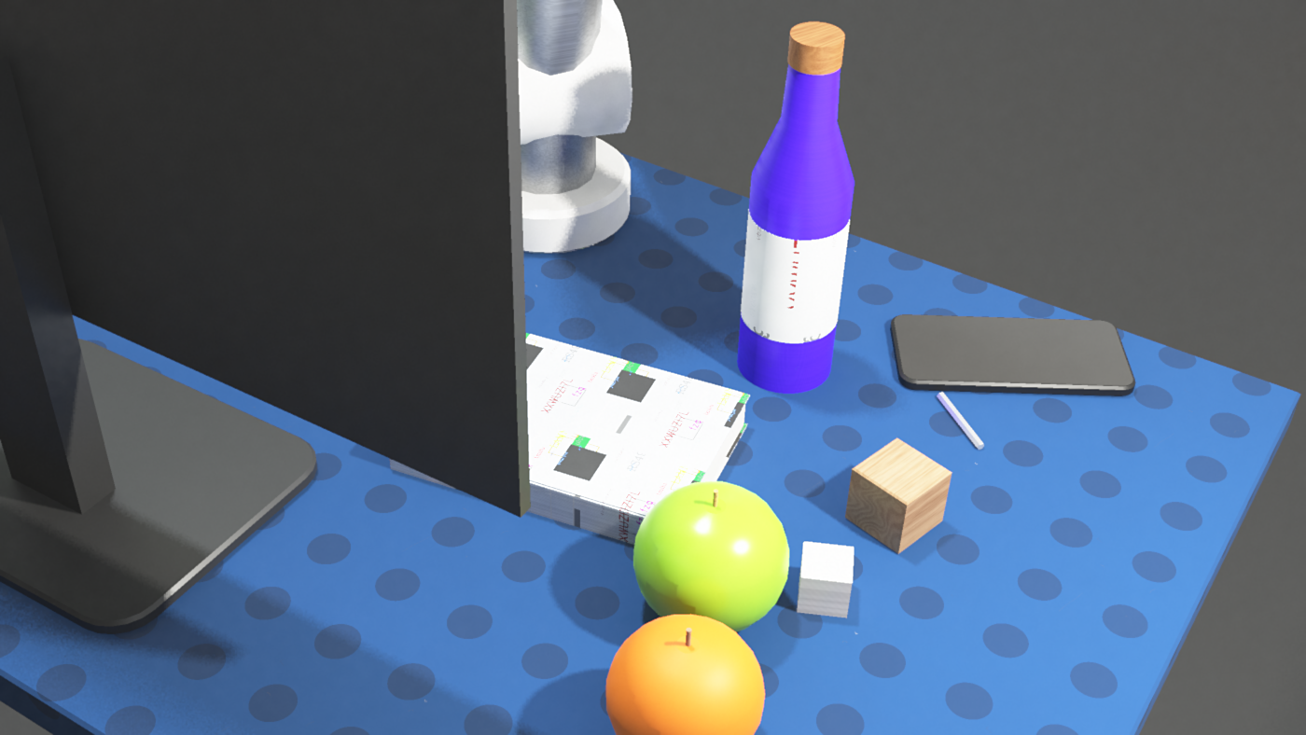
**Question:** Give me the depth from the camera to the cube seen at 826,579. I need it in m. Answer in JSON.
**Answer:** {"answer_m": 0.832}

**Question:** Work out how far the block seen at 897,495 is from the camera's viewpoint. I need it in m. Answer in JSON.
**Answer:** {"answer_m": 0.865}

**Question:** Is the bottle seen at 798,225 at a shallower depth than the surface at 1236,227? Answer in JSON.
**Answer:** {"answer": true}

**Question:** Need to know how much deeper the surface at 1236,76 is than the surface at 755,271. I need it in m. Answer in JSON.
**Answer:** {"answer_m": 1.862}

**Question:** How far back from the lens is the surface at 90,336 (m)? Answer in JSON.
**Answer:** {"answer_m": 1.018}

